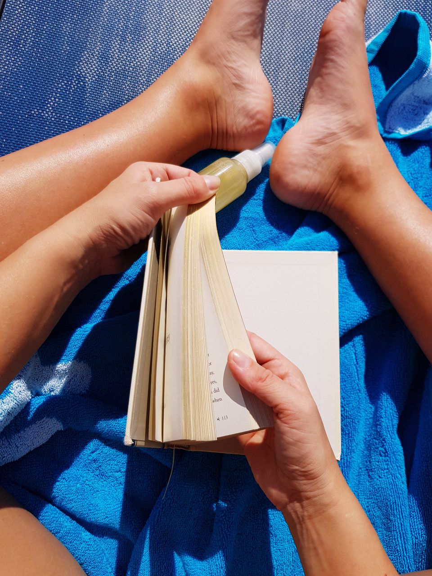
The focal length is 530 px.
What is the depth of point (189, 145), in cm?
57.2
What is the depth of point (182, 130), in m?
0.560
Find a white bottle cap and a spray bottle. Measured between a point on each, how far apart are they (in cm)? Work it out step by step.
White bottle cap: pixel (255, 159), depth ≈ 55.9 cm
Spray bottle: pixel (238, 172), depth ≈ 53.9 cm
Offset in the image plane ≈ 2.7 cm
Depth offset = 55.9 − 53.9 = 2.0 cm
Total distance = √(offset in the image plane² + depth offset²) = √(2.7² + 2.0²) = 3.4 cm
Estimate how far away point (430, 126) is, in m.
0.585
